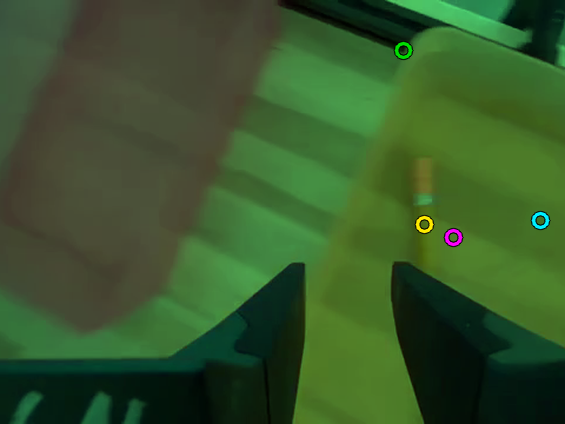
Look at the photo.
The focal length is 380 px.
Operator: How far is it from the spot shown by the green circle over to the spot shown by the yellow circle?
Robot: 12.2 cm
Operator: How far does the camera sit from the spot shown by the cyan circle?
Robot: 23.6 cm
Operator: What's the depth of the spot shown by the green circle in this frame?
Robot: 26.0 cm
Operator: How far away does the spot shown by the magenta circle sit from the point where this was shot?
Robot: 24.8 cm
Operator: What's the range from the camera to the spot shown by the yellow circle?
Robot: 24.7 cm
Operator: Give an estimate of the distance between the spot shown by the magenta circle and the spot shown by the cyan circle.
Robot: 5.7 cm
